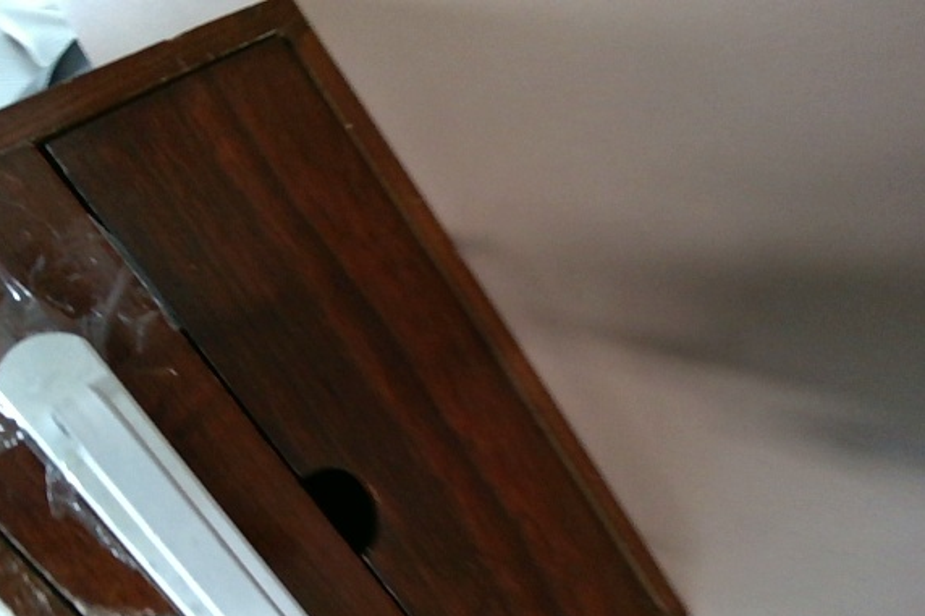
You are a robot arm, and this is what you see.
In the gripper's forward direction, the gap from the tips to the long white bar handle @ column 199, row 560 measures 3.9 centimetres.
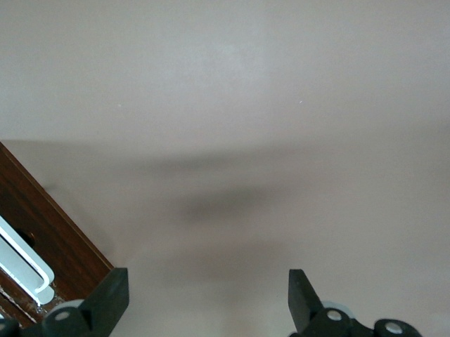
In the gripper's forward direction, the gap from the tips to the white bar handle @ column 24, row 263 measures 22.1 centimetres.
